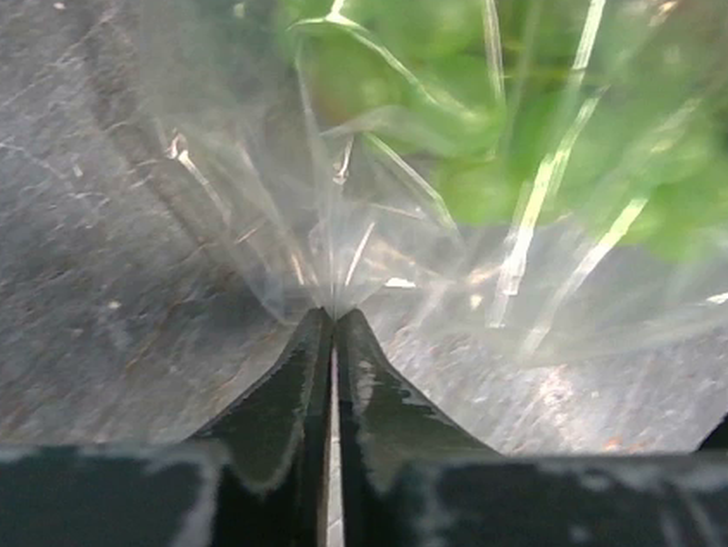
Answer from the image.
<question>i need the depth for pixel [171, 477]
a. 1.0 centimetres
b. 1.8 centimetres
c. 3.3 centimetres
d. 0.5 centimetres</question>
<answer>c</answer>
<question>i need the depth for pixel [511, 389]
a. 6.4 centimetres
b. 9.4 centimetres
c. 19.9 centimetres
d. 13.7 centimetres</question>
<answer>c</answer>
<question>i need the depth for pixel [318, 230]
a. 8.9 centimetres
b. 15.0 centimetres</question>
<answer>b</answer>
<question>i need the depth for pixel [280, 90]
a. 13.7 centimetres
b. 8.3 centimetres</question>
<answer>a</answer>
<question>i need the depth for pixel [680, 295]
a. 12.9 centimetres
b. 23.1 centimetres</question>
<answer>b</answer>
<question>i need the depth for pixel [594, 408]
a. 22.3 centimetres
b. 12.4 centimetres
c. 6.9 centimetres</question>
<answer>a</answer>
